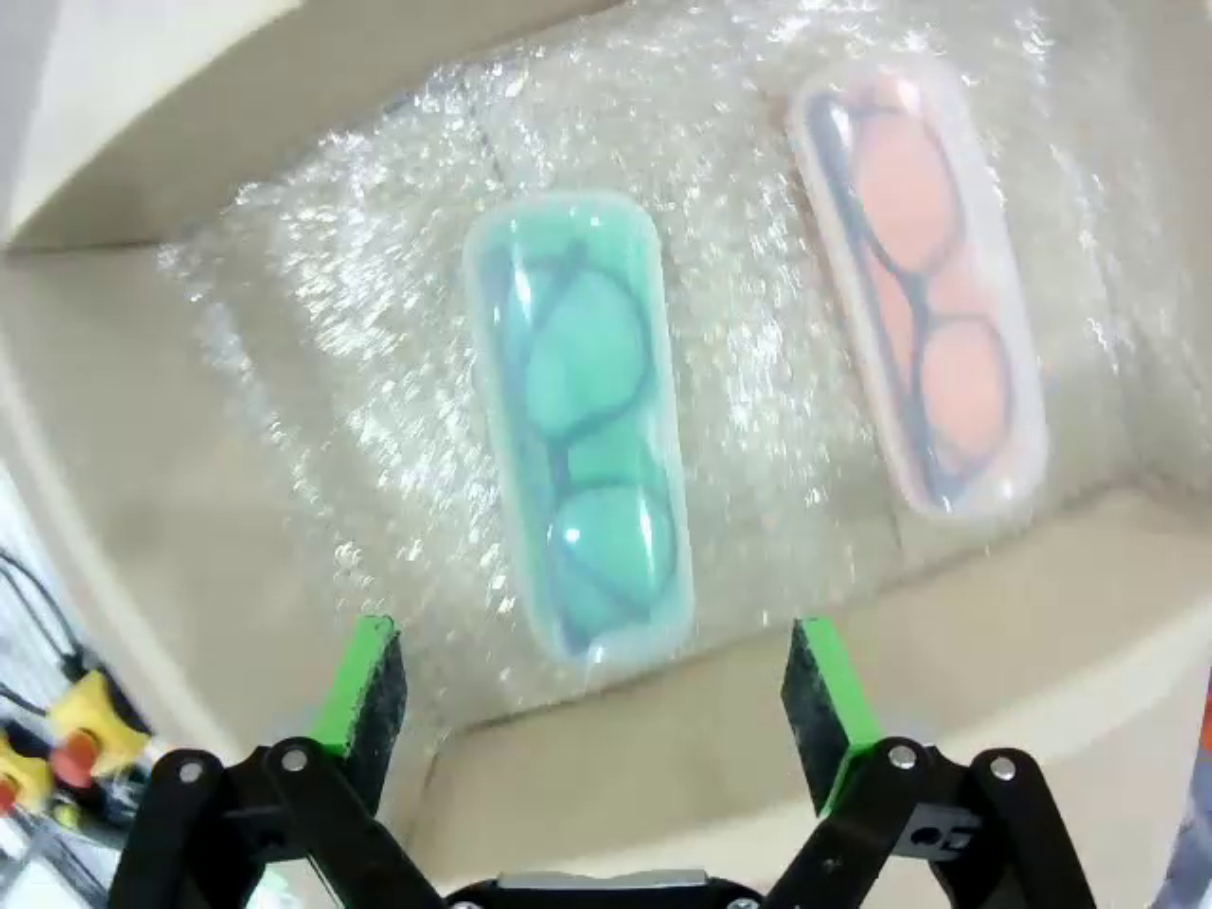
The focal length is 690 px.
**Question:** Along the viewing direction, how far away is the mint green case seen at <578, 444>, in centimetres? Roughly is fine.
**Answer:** ~22 cm

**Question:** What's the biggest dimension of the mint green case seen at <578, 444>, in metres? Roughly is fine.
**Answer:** ~0.17 m

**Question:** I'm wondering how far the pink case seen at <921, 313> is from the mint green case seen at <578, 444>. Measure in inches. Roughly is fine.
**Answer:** ~5 in

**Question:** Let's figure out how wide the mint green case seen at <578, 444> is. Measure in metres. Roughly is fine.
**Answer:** ~0.06 m

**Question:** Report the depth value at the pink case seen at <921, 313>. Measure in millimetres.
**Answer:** ~204 mm

